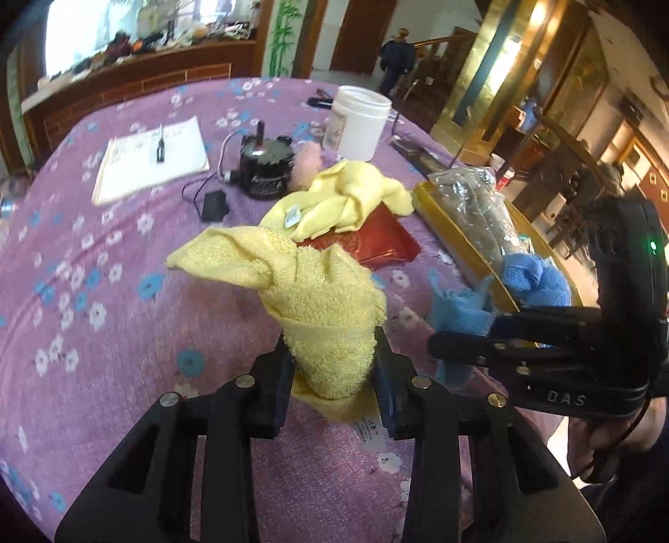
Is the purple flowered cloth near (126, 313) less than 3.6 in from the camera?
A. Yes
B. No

B

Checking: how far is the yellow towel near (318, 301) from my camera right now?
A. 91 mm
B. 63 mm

A

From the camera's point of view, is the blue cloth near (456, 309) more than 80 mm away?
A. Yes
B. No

A

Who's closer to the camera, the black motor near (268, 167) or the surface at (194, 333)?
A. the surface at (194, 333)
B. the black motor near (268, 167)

A

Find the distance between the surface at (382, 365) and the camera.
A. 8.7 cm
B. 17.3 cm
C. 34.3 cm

A

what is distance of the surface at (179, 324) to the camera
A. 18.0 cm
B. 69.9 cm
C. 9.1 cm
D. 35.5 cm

A

